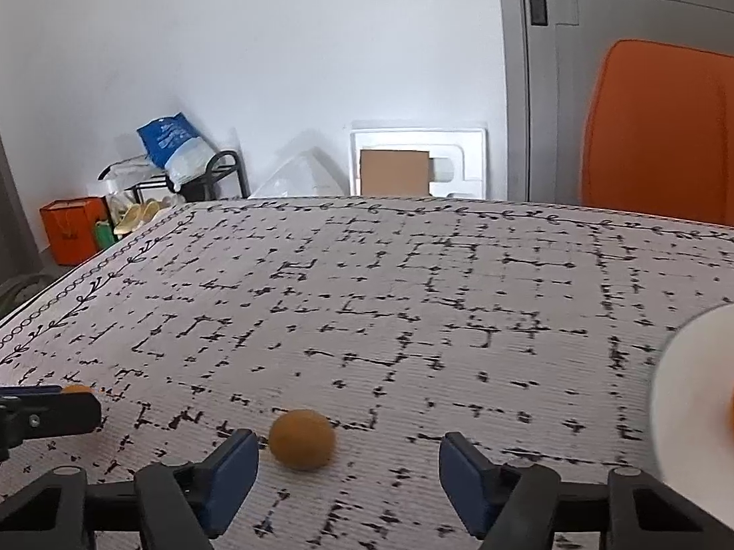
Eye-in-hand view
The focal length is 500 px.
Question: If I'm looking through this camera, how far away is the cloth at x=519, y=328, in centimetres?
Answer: 25.6 centimetres

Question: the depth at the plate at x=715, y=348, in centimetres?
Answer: 17.8 centimetres

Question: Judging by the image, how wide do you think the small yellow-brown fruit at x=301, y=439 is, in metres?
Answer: 0.027 metres

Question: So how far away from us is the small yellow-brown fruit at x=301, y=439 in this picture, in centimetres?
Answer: 19.2 centimetres

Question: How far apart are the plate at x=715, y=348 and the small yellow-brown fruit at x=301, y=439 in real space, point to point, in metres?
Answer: 0.187 metres

